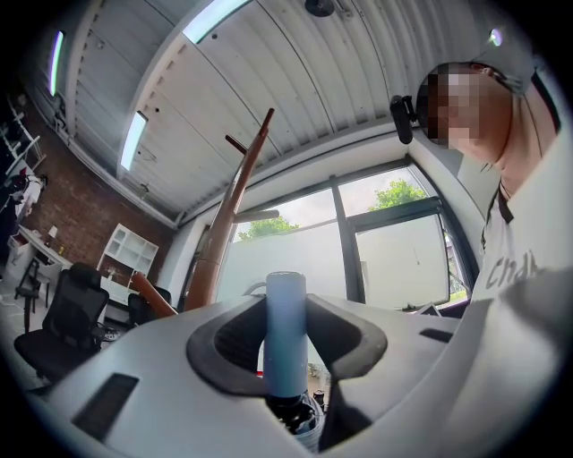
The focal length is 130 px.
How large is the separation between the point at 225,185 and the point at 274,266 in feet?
5.477

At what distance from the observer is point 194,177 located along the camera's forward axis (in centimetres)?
202.5

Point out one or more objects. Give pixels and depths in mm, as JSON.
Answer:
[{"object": "handle", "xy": [285, 323], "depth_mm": 94}]

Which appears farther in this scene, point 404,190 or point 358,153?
point 358,153

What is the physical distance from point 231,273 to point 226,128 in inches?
74.15

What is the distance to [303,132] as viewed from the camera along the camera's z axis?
4.652 feet

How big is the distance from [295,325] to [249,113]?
1.847 meters

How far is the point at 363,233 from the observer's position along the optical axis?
3.902 ft

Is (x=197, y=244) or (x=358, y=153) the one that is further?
(x=197, y=244)

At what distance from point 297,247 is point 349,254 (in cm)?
56.3

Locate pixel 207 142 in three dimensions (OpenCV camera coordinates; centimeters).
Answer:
(-106.1, -118.8, 151.6)

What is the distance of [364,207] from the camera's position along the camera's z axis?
1257 millimetres

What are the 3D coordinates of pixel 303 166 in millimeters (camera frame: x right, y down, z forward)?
(219, -734, 1492)

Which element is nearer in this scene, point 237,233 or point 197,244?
point 237,233

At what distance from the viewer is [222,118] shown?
1264mm

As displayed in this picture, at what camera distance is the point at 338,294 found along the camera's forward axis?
96.9 centimetres

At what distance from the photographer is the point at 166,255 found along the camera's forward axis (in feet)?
8.238

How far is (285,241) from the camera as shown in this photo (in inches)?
60.42
